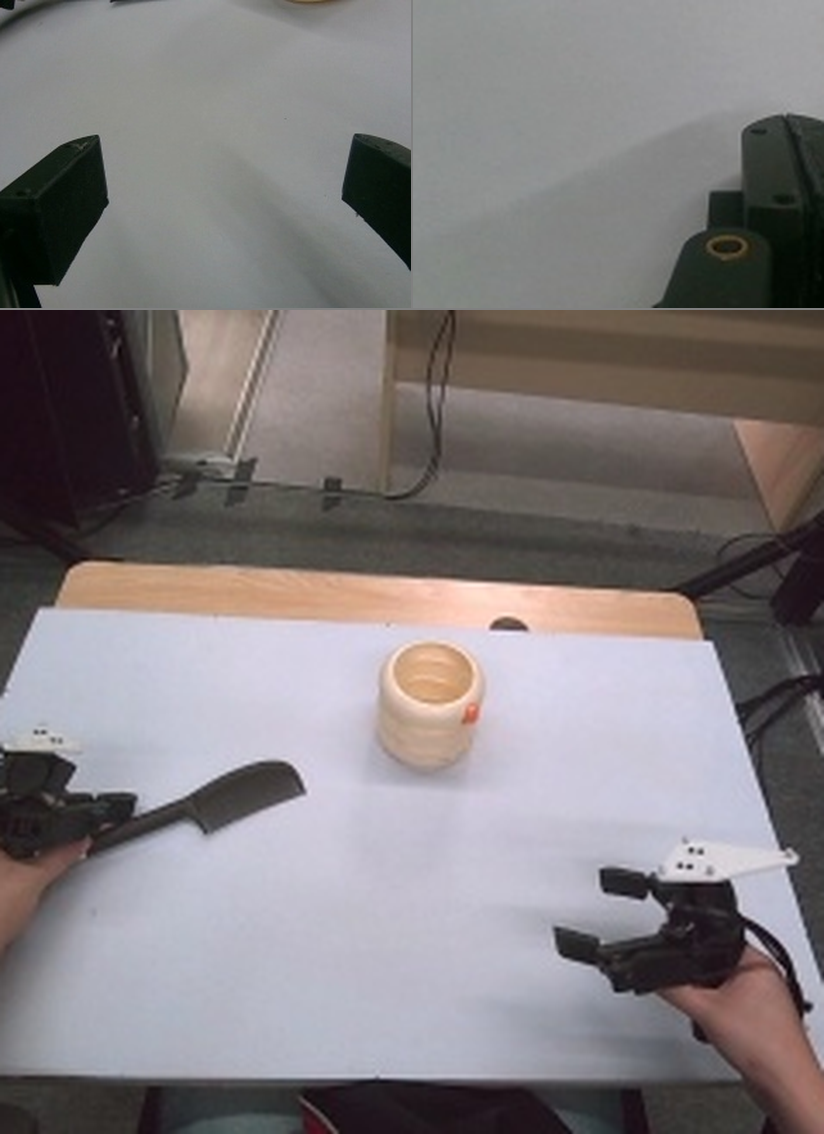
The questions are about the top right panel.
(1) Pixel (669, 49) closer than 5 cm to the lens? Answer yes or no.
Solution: No.
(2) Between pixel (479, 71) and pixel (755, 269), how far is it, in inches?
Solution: 3.0 in.
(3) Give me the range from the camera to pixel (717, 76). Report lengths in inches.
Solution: 4.7 in.
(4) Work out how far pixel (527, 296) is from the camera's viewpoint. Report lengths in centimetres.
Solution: 10.2 cm.
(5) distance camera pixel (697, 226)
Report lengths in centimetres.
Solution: 10.7 cm.
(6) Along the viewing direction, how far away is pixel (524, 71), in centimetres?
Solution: 11.9 cm.
